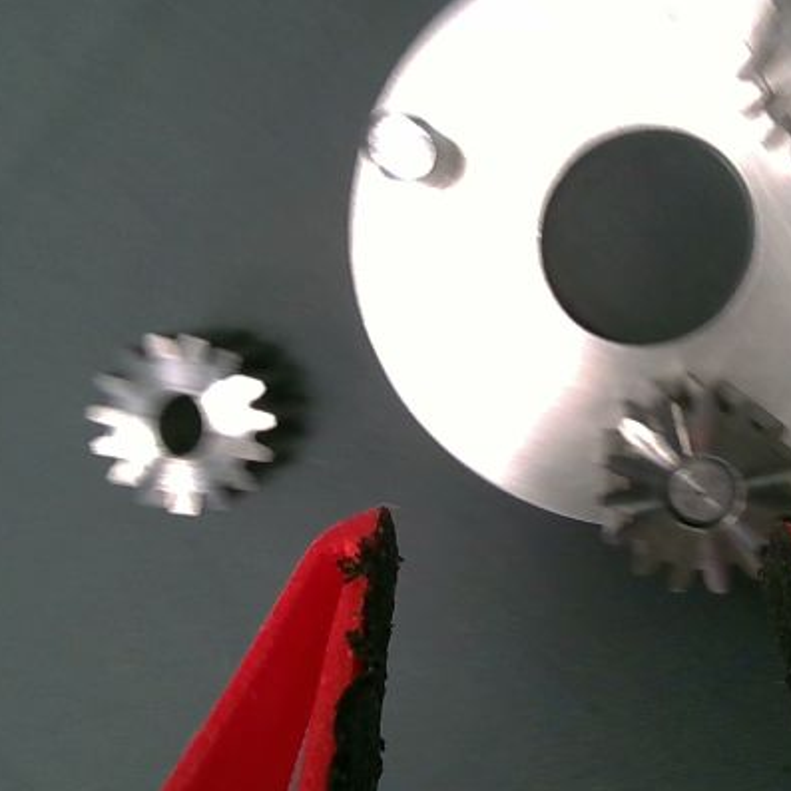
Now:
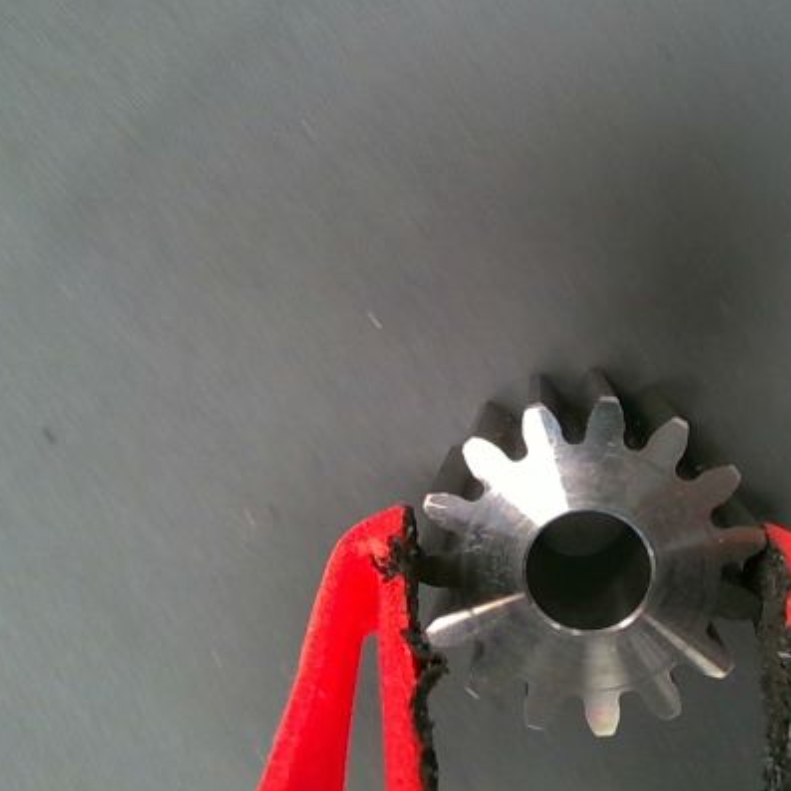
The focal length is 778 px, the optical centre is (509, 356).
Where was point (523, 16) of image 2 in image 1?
[174, 101]
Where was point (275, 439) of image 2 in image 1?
[65, 357]
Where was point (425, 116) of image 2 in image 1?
[127, 163]
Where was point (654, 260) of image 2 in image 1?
[258, 234]
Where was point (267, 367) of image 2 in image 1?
[57, 315]
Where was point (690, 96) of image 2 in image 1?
[268, 138]
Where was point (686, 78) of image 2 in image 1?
[264, 128]
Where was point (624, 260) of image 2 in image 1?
[242, 235]
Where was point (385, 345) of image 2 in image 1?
[119, 297]
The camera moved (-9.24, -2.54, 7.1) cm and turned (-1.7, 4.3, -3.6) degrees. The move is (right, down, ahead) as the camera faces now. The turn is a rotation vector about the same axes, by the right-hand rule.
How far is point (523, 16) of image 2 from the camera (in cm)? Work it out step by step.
Same point in image 1: (174, 101)
Lens distortion: small
Without the rotation = (174, 101) rotated by (1.7, -4.3, 3.6) degrees = (117, 42)
Parallax in x = 117 - 523 = -406 px
Pixels from centre = 117 - 509 = -392 px
Depth = (focal length × move right - pixels from centre × move ahead) / parallax = (778 × (-9.24) - (-392) × 7.1) / (-406) = (-7188.72 - (-2783.2)) / (-406) = -4405.52 / (-406) = 10.9 cm
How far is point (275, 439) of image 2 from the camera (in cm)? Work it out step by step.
Same point in image 1: (65, 357)
Lens distortion: small
Without the rotation = (65, 357) rotated by (1.7, -4.3, 3.6) degrees = (-15, 302)
Parallax in x = -15 - 275 = -290 px
Pixels from centre = -15 - 509 = -524 px
Depth = (focal length × move right - pixels from centre × move ahead) / parallax = (778 × (-9.24) - (-524) × 7.1) / (-290) = (-7188.72 - (-3720.4)) / (-290) = -3468.32 / (-290) = 12.0 cm
